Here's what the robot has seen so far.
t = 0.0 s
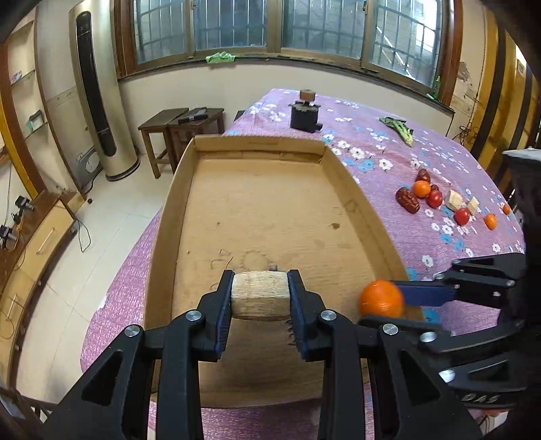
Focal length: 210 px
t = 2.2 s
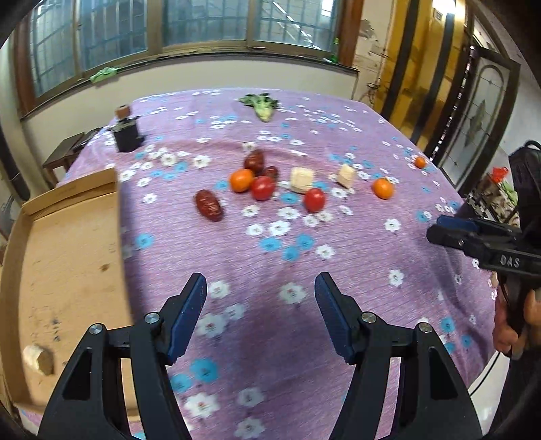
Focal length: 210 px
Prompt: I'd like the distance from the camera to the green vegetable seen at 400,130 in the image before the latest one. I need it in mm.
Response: 455 mm

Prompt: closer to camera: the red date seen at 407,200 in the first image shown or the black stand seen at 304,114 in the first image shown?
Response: the red date

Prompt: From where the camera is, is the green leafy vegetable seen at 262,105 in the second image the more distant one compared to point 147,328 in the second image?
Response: yes

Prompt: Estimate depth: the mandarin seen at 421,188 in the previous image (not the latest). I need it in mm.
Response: 265 mm

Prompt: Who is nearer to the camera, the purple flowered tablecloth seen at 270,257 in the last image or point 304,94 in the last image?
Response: the purple flowered tablecloth seen at 270,257 in the last image

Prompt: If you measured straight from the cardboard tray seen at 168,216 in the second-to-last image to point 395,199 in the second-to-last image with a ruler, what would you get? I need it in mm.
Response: 309 mm

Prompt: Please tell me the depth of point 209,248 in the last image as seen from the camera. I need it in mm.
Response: 219 mm

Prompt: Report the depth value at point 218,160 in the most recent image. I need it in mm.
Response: 313 mm

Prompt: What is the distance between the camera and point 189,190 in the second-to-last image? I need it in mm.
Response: 244 mm

